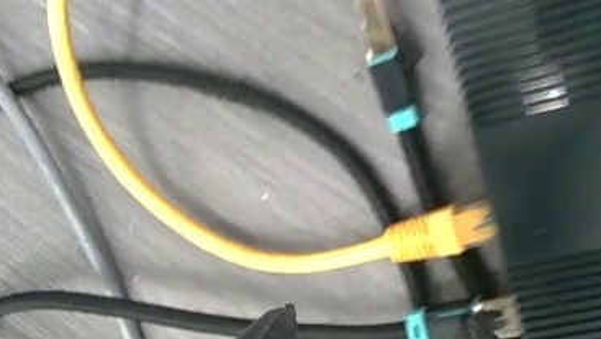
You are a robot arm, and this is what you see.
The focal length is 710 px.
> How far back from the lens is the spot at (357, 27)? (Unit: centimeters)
22.2 centimeters
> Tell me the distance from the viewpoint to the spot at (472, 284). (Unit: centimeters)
21.0 centimeters
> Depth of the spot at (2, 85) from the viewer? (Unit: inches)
10.8 inches
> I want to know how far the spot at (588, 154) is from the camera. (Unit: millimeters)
175 millimeters
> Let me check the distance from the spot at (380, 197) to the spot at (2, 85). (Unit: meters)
0.147 meters
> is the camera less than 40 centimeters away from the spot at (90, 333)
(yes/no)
yes
